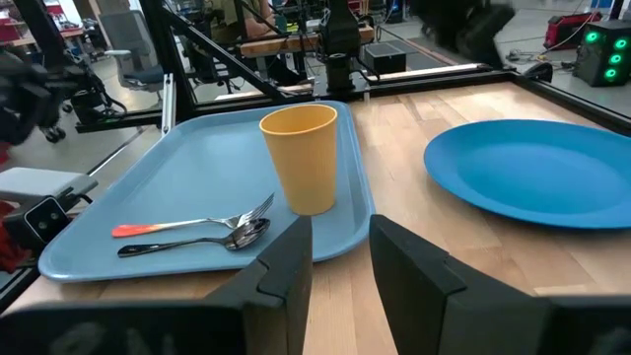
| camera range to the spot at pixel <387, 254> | 9cm |
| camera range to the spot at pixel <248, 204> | 40cm |
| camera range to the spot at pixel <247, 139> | 58cm |
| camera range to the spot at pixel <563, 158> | 39cm |
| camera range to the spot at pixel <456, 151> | 44cm |
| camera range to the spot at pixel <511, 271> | 26cm |
